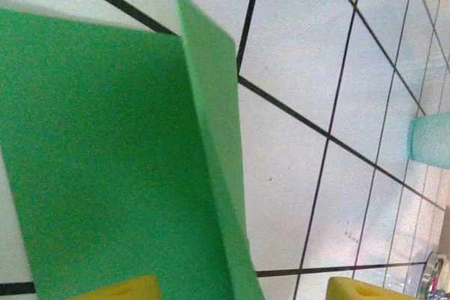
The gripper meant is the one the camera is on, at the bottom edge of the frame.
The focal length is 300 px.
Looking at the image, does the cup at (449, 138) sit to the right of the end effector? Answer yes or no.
Yes.

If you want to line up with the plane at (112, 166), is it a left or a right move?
Left, as far as I can tell.

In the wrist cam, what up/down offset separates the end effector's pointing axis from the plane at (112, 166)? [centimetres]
About 3.0cm up.

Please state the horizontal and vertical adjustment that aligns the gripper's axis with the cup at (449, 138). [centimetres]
Shift 22.3cm right and 2.6cm down.

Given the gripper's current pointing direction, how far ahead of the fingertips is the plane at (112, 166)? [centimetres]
It's 2.9cm.

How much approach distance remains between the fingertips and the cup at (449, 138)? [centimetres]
It's 23.4cm.

